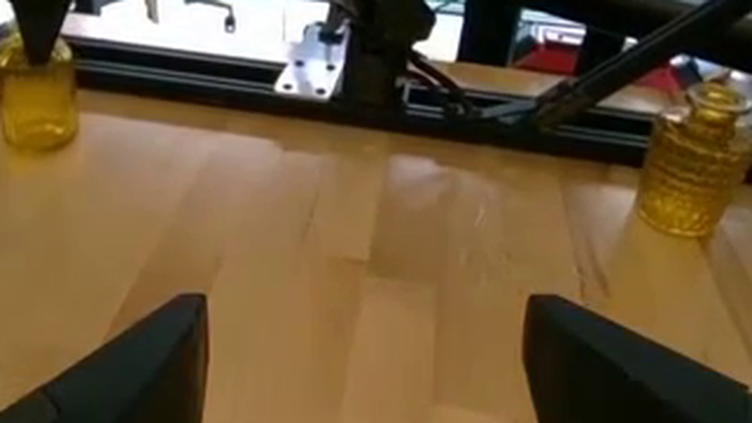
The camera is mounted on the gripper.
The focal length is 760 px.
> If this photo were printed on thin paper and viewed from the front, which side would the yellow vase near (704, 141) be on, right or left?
right
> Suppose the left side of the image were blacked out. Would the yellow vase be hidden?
no
